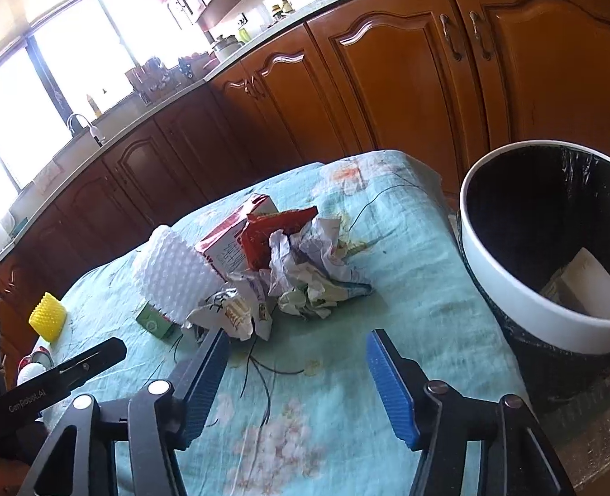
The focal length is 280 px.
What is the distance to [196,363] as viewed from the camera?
0.087 meters

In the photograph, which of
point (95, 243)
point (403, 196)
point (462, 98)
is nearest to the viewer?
point (403, 196)

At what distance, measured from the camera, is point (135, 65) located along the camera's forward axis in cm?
148.1

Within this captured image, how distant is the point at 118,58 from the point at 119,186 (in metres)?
1.191

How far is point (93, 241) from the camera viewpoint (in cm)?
122.9

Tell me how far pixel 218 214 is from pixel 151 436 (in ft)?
1.250

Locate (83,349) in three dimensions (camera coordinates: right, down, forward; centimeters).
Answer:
(-33.9, 15.2, 30.5)

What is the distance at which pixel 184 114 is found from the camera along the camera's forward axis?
4.341ft

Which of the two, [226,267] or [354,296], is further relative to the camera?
[226,267]

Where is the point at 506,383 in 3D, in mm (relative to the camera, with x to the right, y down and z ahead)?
(104, 67, 102)

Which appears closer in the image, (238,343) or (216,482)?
(216,482)

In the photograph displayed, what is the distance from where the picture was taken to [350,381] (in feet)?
0.473

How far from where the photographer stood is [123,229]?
132.5 centimetres

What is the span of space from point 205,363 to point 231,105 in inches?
60.01

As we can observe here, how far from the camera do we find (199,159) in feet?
4.783

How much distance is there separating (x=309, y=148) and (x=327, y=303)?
3.487 ft

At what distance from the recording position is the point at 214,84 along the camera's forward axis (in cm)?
128.1
